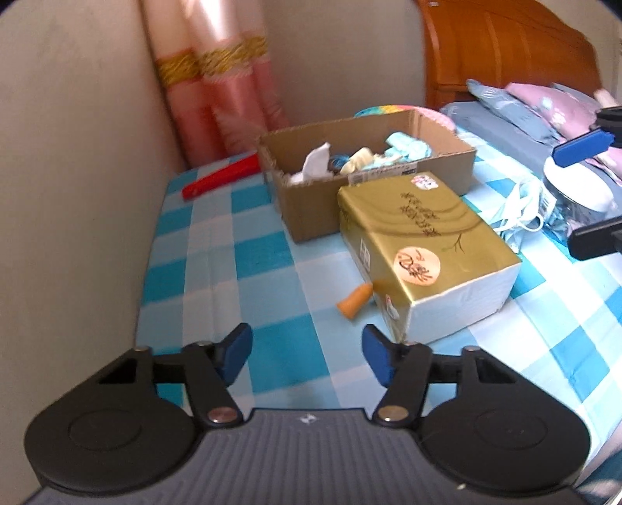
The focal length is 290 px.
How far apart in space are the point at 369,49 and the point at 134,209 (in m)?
1.112

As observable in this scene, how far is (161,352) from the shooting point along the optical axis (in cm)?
21.6

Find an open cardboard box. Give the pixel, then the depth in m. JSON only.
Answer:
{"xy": [311, 202], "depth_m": 0.253}

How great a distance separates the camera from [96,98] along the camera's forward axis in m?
0.215

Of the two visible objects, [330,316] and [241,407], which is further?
[330,316]

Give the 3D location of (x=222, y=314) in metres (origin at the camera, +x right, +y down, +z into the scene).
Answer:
(-0.073, 0.046, 0.238)

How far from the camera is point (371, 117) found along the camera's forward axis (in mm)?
346

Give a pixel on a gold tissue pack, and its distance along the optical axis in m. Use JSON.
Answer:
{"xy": [423, 249], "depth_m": 0.175}

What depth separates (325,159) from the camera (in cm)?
24.7

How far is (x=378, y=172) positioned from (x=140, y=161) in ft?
1.034

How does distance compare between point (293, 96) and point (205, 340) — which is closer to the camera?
point (205, 340)

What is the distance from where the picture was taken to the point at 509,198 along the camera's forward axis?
229mm

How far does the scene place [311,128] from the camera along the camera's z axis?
33.7 centimetres

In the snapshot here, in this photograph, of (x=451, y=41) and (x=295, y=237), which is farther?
(x=451, y=41)

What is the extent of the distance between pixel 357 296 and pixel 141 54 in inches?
21.46

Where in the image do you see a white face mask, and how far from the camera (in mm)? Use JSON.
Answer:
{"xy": [521, 210], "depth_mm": 218}

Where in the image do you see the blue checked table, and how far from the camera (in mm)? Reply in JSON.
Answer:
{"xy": [241, 272], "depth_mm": 271}

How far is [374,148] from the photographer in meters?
0.376

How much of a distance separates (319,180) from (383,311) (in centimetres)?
12.0

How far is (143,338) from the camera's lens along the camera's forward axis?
0.228 m

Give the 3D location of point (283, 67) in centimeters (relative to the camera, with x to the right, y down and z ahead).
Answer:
(-8.8, -73.6, 92.1)
